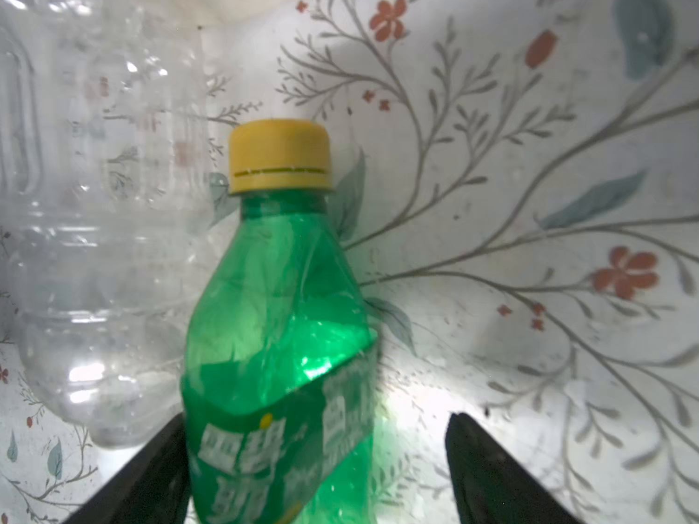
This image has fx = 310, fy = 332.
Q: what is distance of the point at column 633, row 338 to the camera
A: About 11 cm
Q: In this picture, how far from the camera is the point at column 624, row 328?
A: About 11 cm
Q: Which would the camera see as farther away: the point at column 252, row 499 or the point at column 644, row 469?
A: The point at column 644, row 469
